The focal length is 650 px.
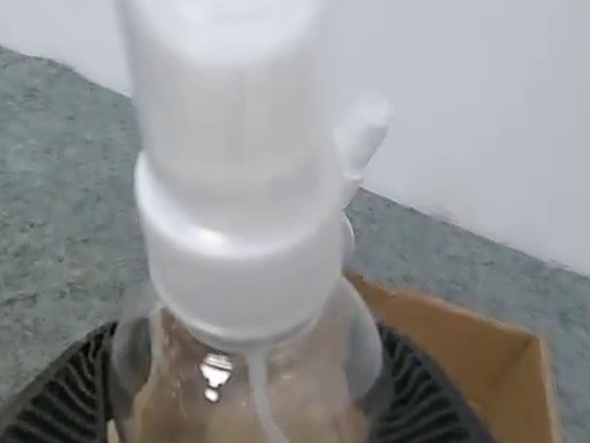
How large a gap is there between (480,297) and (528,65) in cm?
13.6

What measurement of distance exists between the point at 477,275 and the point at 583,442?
0.369 ft

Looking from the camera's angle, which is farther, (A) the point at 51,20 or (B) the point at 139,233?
(A) the point at 51,20

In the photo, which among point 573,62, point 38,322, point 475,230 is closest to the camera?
point 38,322

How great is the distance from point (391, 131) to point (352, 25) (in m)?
0.07

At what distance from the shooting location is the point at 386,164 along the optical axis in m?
0.44

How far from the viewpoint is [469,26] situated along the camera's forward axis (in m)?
0.38

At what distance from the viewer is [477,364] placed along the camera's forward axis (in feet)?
1.05

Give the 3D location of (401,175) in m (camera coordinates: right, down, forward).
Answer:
(0.072, -0.031, 0.444)

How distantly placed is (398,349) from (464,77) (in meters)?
0.31

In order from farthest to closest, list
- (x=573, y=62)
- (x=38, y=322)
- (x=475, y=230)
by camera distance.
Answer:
(x=475, y=230)
(x=573, y=62)
(x=38, y=322)

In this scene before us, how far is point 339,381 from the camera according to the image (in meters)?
0.10

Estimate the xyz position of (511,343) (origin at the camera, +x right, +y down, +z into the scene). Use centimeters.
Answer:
(9.8, 5.5, 30.5)

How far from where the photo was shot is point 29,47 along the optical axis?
1.564 feet

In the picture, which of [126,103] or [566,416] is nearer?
[566,416]

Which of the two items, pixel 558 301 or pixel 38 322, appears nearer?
pixel 38 322

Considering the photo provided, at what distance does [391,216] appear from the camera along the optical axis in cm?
43.4

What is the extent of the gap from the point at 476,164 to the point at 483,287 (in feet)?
0.27

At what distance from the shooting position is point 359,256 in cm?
39.3

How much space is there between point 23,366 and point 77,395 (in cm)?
19.8

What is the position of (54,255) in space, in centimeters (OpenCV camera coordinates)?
(-12.3, 1.7, 32.9)

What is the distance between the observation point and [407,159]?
437 millimetres

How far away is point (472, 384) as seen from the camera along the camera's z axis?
32.6 centimetres
